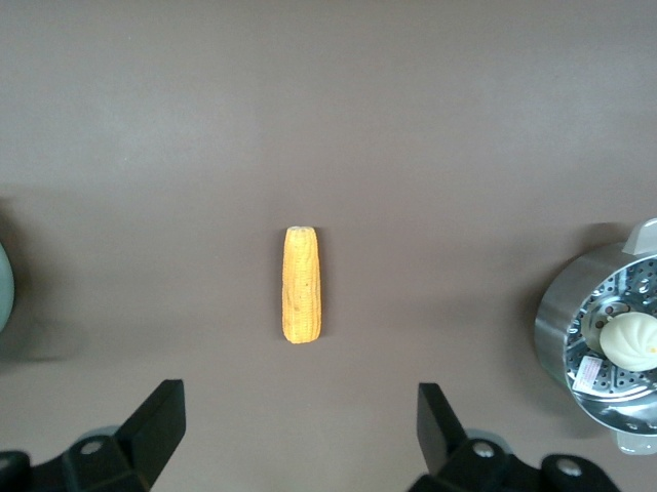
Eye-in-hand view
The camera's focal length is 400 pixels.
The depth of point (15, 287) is 55 centimeters.
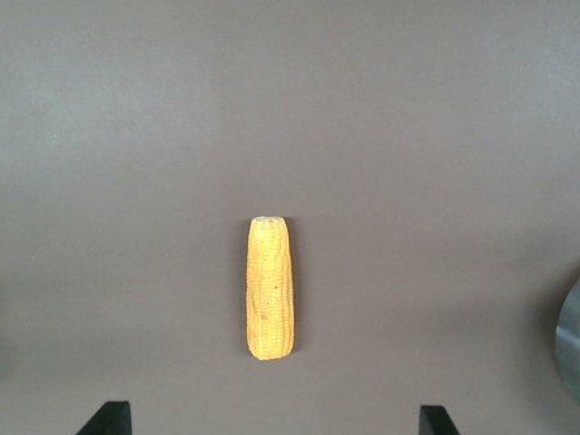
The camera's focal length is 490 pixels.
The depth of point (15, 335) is 57 centimeters.
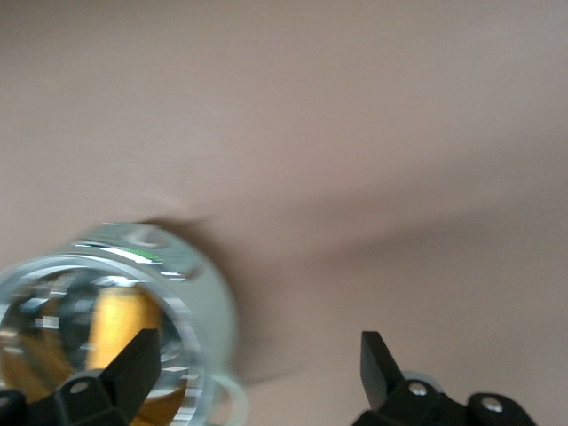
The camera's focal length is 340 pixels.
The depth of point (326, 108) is 41 centimeters.
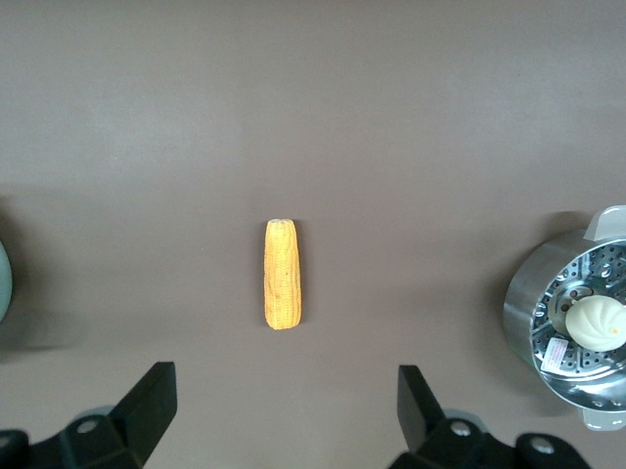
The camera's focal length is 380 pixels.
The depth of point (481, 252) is 54 centimeters.
